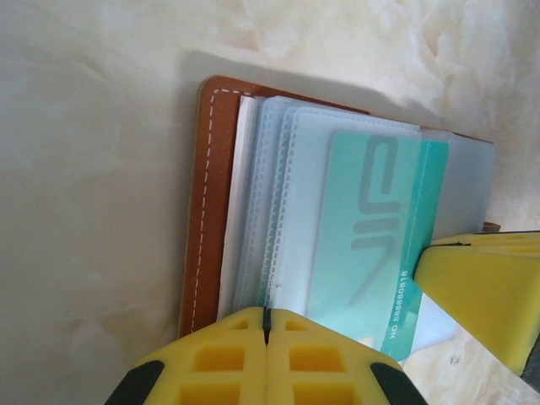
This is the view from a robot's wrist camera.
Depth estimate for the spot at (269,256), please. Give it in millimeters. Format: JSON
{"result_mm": 86}
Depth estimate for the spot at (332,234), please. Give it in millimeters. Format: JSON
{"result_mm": 95}
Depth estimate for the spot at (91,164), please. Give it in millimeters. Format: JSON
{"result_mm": 70}
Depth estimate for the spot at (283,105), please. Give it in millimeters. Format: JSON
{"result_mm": 80}
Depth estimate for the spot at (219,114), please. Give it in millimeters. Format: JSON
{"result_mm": 76}
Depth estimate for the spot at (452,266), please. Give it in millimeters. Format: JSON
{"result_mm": 110}
